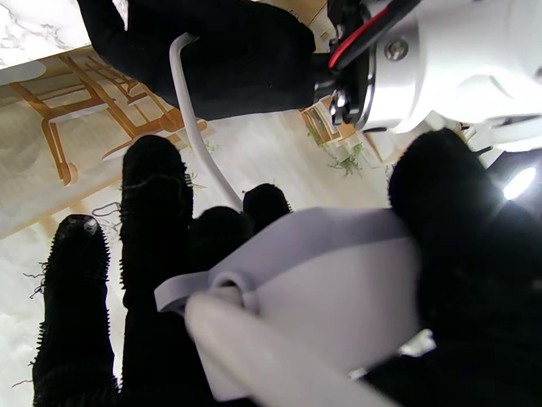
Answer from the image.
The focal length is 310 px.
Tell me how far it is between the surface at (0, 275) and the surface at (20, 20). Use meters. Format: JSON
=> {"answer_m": 0.405}
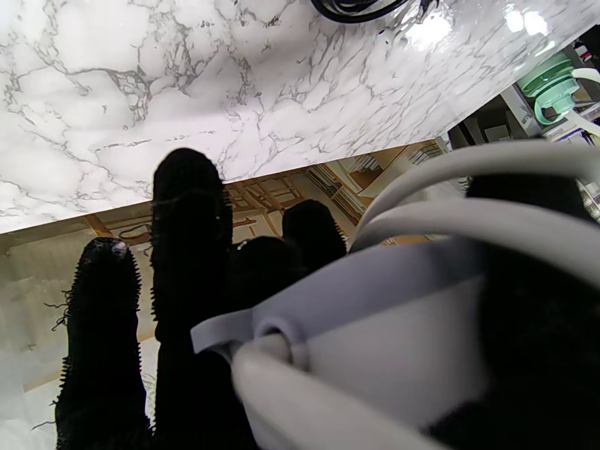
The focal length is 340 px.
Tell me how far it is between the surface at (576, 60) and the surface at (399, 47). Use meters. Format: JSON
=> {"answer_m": 0.527}
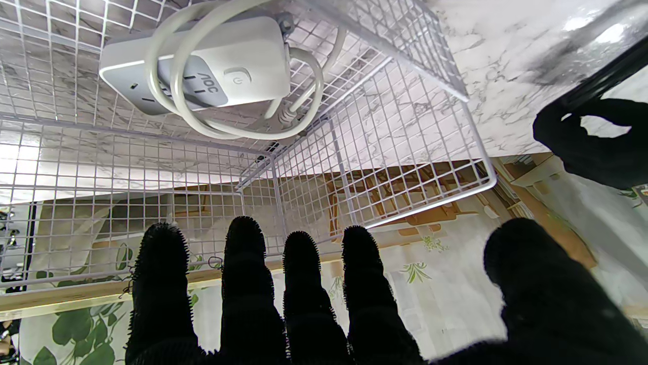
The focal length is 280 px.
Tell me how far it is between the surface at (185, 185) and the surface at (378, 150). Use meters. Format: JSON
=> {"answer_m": 0.357}
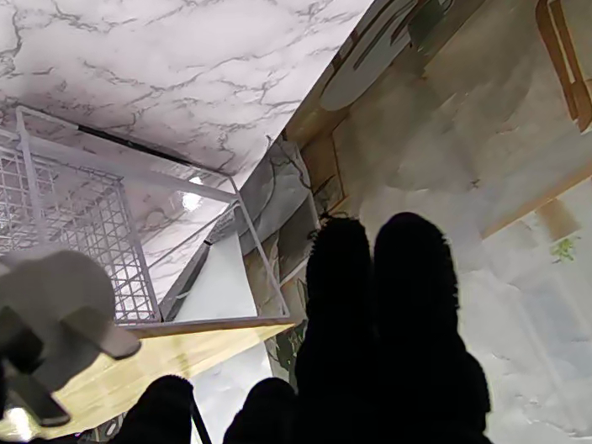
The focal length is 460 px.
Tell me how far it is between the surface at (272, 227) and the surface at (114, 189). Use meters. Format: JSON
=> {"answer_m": 0.586}
